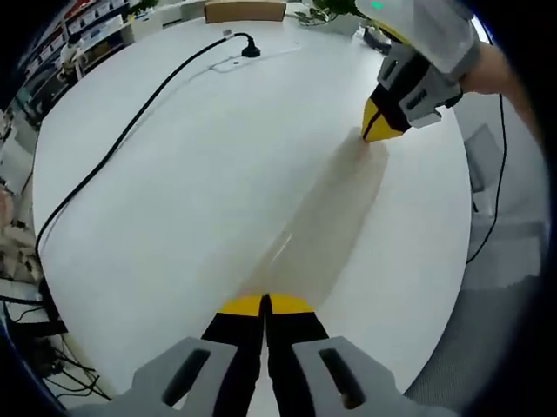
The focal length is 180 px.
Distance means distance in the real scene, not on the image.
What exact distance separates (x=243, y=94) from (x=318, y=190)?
170 millimetres

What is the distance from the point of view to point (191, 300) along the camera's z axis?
0.135 meters

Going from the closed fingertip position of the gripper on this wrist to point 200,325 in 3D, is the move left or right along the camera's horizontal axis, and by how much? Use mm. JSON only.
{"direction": "left", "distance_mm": 58}

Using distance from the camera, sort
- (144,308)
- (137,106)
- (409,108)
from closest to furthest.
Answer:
(409,108), (144,308), (137,106)

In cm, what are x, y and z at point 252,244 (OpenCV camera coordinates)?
(-1.5, 3.0, 15.7)

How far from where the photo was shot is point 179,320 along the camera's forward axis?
12.7 cm

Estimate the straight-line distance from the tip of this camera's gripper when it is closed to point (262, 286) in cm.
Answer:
2.7

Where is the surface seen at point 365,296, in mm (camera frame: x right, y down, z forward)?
(96, 87, 152)

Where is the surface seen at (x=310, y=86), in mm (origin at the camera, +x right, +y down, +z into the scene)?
(64, -199, 243)

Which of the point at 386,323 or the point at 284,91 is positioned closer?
the point at 386,323

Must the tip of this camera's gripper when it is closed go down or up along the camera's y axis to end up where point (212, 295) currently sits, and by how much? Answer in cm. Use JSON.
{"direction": "down", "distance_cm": 2.3}

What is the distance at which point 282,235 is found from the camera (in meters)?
0.163

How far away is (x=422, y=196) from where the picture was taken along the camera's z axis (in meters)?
0.202

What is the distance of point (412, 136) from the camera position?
0.246 metres

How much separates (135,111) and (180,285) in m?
0.260

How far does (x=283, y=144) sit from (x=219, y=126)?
0.257 ft

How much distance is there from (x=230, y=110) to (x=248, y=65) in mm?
138

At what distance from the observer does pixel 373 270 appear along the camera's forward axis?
0.528 feet

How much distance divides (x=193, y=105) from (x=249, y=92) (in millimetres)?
80

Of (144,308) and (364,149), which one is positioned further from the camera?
(364,149)

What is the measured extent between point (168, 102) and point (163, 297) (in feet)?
0.824

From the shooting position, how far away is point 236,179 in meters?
0.175

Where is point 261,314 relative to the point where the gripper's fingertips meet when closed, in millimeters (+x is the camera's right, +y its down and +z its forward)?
(-2, 6, -36)

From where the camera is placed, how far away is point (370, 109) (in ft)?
0.484

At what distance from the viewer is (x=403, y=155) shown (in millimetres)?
221

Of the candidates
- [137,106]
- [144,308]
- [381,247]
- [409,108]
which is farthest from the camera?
[137,106]

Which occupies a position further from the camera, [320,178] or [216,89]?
[216,89]
